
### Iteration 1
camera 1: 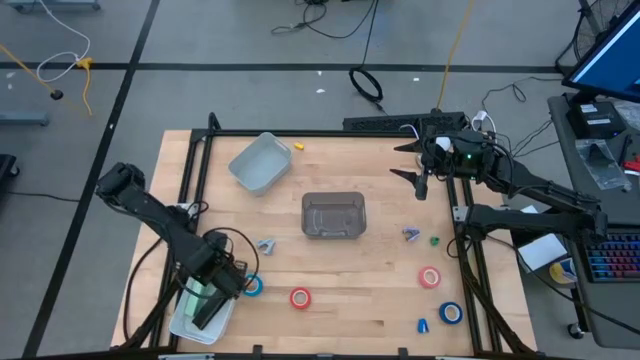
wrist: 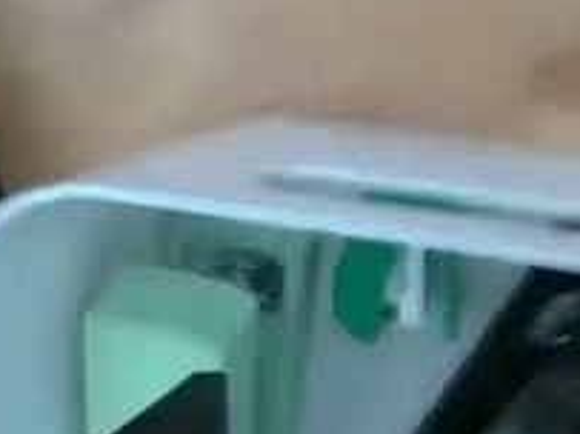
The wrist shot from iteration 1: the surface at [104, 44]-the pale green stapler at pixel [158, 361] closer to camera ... The pale green stapler at pixel [158, 361]
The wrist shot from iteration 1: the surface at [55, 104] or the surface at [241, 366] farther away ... The surface at [55, 104]

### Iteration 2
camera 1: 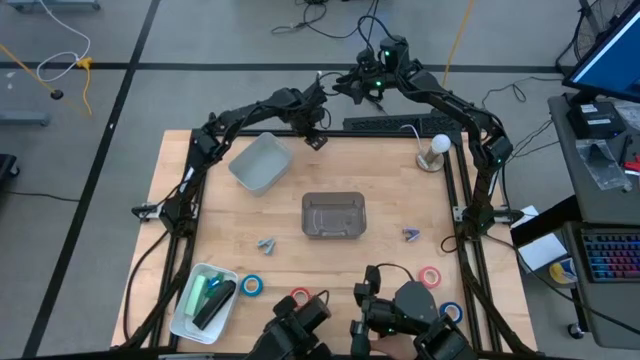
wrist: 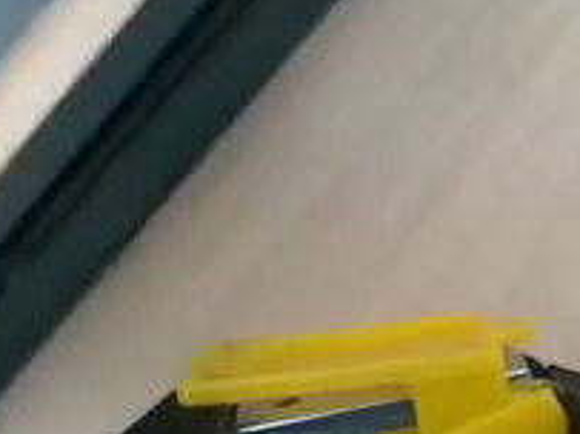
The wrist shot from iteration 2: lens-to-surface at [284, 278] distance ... 139 millimeters

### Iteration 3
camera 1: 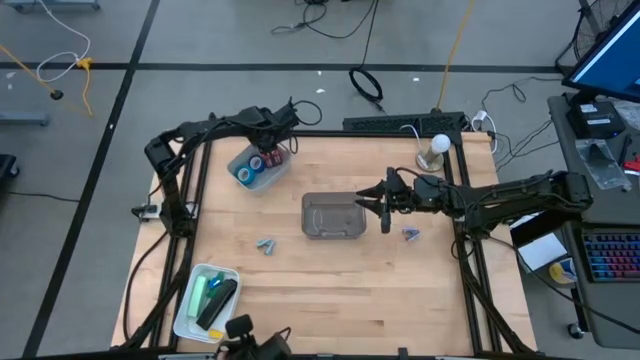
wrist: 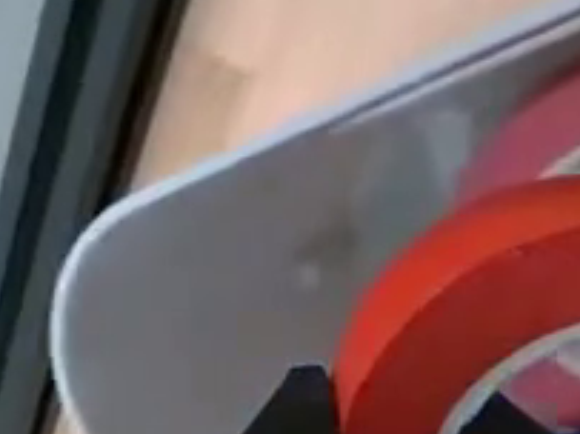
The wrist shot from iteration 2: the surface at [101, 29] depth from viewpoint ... 118 millimeters
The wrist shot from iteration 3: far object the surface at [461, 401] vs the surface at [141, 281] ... The surface at [141, 281]
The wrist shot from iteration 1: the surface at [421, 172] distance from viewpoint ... 173 millimeters
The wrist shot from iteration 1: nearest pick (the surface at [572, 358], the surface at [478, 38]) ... The surface at [572, 358]
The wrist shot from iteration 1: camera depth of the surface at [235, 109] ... 220 millimeters
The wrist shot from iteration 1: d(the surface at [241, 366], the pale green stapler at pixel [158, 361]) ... 18 millimeters
